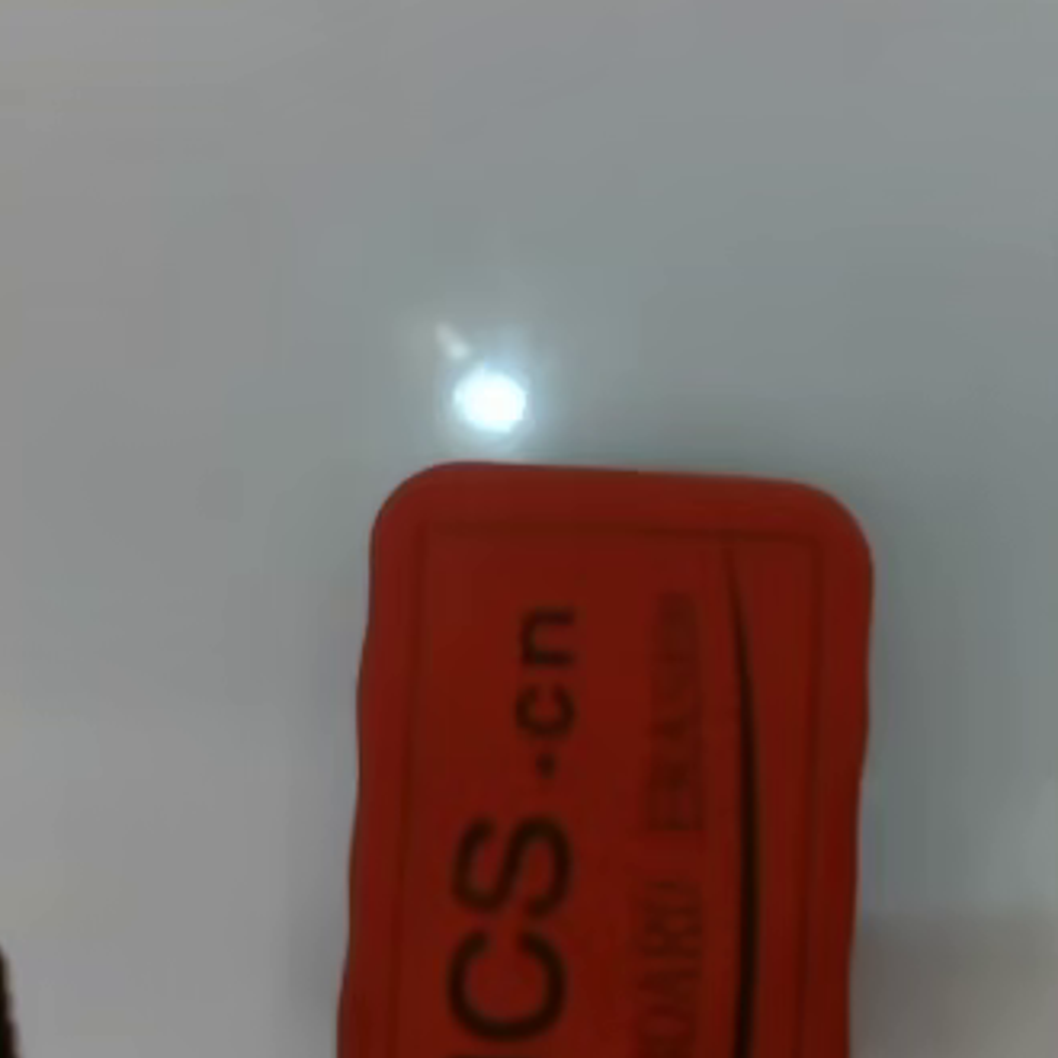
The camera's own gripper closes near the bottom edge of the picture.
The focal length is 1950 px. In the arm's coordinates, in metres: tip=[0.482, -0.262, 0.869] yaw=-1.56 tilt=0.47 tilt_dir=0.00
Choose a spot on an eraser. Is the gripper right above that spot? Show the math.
Eraser: pixel (610, 848)
Where the gripper would land: (632, 854)
Error right in the image ≈ -0.002 m
Error up in the image ≈ 0.001 m
Image right, in the arm's axes = (cos(yaw), sin(yaw)) = (cos(-1.56), sin(-1.56)) = (0.011, -1.000)
Image up, in the arm's axes = (-sin(yaw), cos(yaw)) = (1.000, 0.011)
Move = error right * image right + error up * image up = -0.002 * (0.011, -1.000) + 0.001 * (1.000, 0.011) = (0.001, 0.002) m
Goal = tip + move = (0.482, -0.262) + (0.001, 0.002) = (0.483, -0.260) m
Length of the move = sqrt(0.001^2 + 0.002^2) = 0.002 m
Lined up (within 0.02 m)? 0.002 < 0.02, so yes
